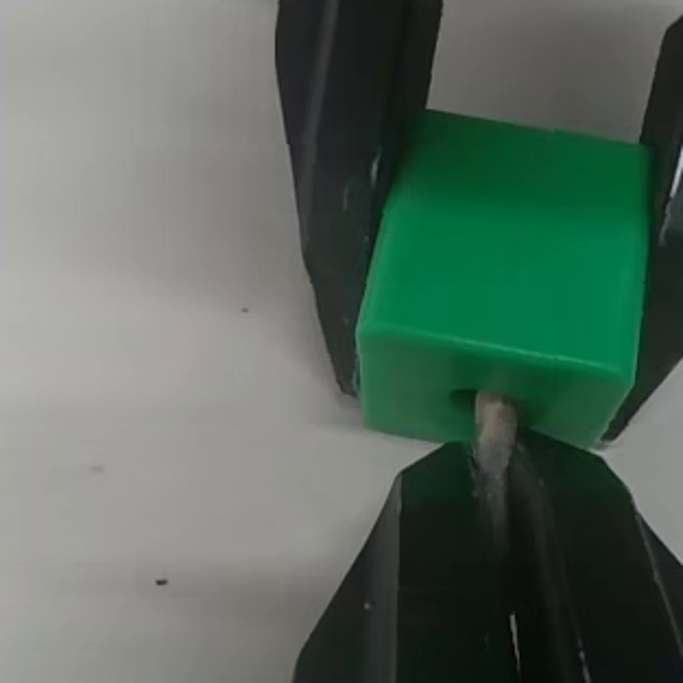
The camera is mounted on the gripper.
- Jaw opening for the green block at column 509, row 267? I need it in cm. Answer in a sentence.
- The physical width of the green block at column 509, row 267 comes out to 2.8 cm.
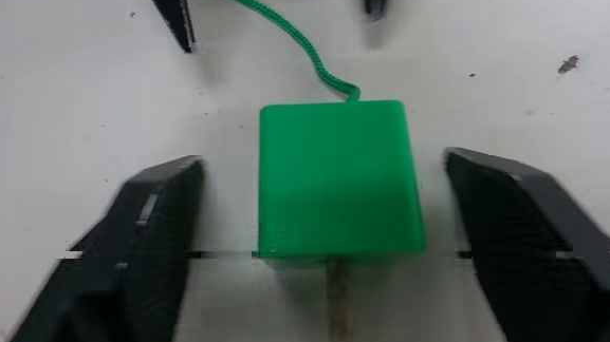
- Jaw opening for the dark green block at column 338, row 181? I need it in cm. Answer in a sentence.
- The physical width of the dark green block at column 338, row 181 comes out to 3.1 cm.
